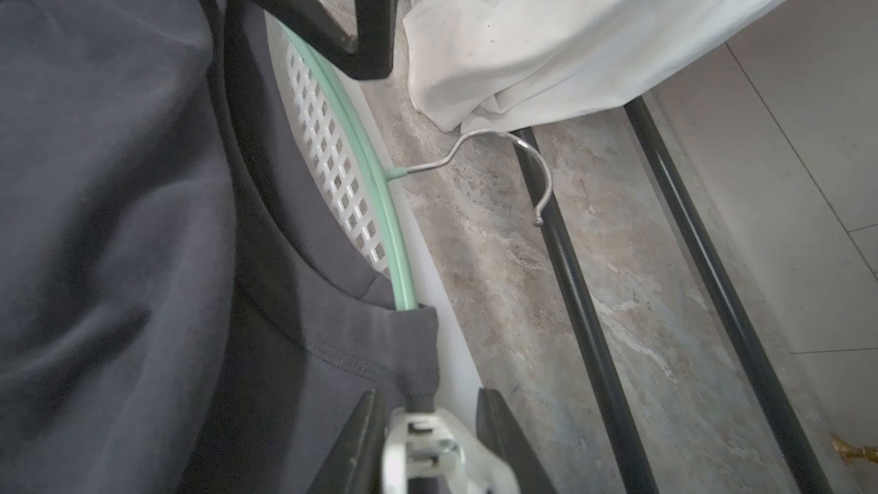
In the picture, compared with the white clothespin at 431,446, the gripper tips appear higher.
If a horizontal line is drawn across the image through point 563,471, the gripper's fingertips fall above it.
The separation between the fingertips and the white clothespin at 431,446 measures 2.1 cm.
